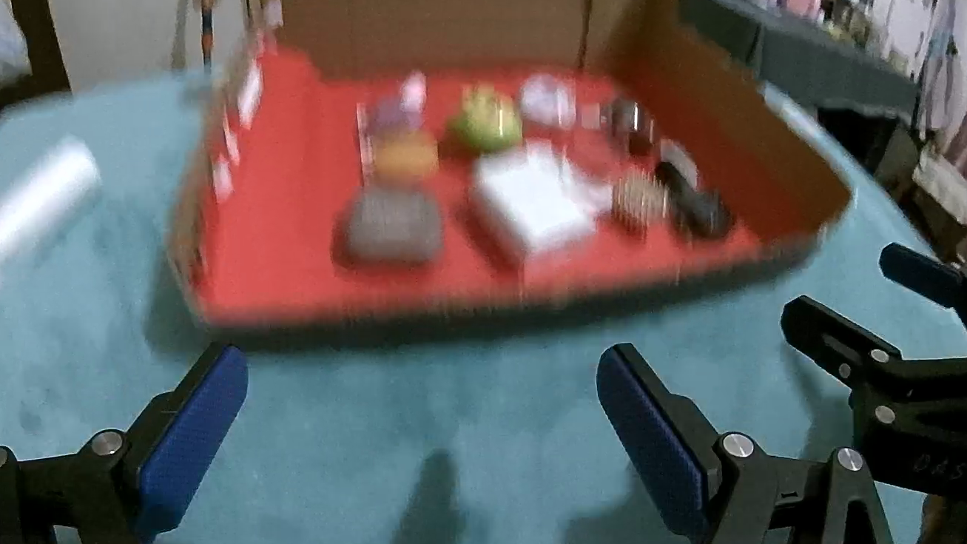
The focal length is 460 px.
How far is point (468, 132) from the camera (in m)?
0.268
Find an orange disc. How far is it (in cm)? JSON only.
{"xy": [409, 155], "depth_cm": 26.3}
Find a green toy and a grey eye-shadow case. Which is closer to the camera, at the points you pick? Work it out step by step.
Green toy: pixel (487, 122), depth ≈ 26.5 cm
Grey eye-shadow case: pixel (391, 229), depth ≈ 21.3 cm
Compare the depths: 21.3 < 26.5
Answer: grey eye-shadow case
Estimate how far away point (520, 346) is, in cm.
19.1
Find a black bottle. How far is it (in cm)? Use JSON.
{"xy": [694, 203], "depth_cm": 23.6}
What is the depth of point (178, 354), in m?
0.179
